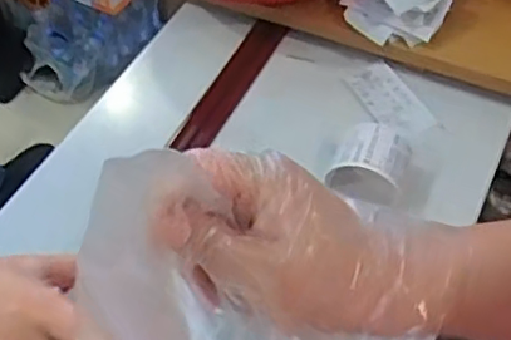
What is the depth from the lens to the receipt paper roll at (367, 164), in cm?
67.8
